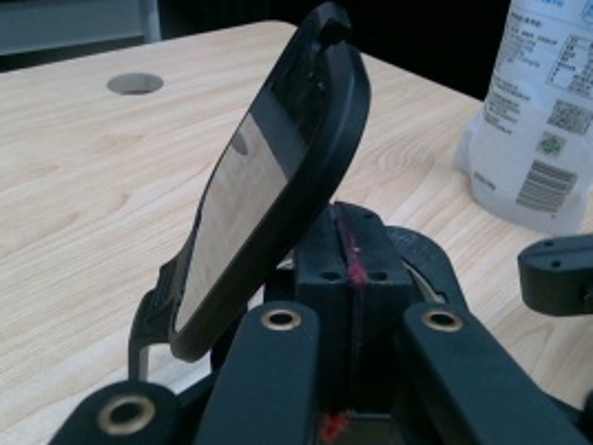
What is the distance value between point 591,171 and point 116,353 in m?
0.27

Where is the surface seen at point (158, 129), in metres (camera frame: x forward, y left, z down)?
(0.373, 0.109, -0.073)

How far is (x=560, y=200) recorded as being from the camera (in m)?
0.29

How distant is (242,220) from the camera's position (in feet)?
0.29

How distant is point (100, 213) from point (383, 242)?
9.29 inches

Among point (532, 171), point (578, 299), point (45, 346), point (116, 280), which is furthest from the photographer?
point (532, 171)

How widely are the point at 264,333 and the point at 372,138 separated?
1.112 feet

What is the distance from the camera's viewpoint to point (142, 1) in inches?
61.54

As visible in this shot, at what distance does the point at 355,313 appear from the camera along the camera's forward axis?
0.08 meters

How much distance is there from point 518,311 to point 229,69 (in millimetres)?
349

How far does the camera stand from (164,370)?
0.686 feet

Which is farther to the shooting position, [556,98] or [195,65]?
[195,65]

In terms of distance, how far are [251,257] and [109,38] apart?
171.7cm

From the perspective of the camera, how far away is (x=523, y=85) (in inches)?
11.13

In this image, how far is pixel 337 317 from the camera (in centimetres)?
8.1

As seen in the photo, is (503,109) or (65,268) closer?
(65,268)

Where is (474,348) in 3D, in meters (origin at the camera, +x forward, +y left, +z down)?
(0.066, -0.024, 0.017)

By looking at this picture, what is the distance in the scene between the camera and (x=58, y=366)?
8.13 inches

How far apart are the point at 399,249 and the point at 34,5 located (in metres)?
1.61

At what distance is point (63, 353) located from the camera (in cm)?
21.2

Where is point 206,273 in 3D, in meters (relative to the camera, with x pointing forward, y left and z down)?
(0.099, 0.019, 0.010)

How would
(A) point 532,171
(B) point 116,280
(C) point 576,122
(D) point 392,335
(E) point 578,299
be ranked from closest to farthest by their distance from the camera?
(D) point 392,335 → (E) point 578,299 → (B) point 116,280 → (C) point 576,122 → (A) point 532,171

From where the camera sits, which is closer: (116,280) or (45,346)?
(45,346)
